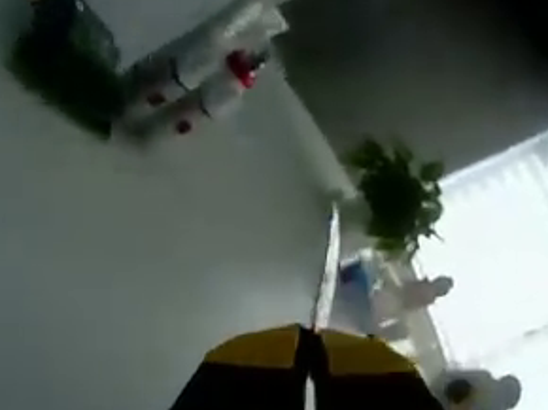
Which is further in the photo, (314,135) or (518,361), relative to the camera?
(518,361)

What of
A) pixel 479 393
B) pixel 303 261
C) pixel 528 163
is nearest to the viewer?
pixel 479 393

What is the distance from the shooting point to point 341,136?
284.7 centimetres

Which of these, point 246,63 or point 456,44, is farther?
point 456,44

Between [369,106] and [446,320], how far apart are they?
1605 mm

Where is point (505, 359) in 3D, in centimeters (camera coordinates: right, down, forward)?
(135.7, 99.7, 201.4)

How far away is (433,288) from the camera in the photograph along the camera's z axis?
100.8 cm

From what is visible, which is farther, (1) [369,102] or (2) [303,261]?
(1) [369,102]

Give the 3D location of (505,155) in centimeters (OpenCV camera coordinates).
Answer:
(154.7, -29.1, 235.2)

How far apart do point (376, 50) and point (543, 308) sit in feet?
7.473

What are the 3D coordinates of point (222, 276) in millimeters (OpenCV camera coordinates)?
(-61, 85, 463)

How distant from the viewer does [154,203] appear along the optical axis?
38.9cm

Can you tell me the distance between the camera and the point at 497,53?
2545mm

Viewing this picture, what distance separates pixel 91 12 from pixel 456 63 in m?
2.904

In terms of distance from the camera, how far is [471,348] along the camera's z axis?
6.968 ft

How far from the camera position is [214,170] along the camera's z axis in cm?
55.3

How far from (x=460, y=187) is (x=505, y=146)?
44.6 cm

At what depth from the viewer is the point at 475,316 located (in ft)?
7.132

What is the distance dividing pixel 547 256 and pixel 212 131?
237.7 cm

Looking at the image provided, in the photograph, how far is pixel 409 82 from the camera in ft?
9.051

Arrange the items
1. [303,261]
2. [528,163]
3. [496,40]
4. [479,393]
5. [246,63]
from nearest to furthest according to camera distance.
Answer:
[479,393] → [246,63] → [303,261] → [528,163] → [496,40]

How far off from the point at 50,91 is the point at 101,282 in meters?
0.160

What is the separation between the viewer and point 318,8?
3239mm
